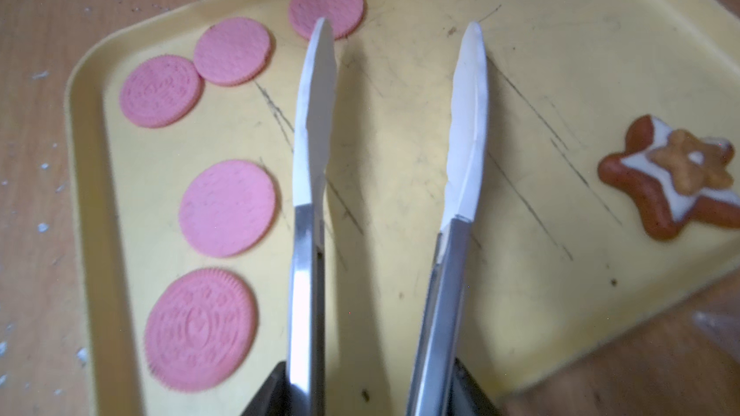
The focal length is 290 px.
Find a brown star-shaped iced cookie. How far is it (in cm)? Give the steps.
Pixel: (669, 170)
Endpoints: (663, 122), (680, 231)
Apparent size = √((680 − 663)² + (231 − 122)²) = 110 px
Real size ≈ 4.3 cm
Depth = focal length × real size ÷ apparent size = 290 × 4.3 ÷ 110 = 11.3 cm
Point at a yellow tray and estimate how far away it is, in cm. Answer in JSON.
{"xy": [610, 42], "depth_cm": 15.1}
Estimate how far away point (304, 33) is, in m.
0.162
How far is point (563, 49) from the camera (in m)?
0.152
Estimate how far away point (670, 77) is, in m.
0.142
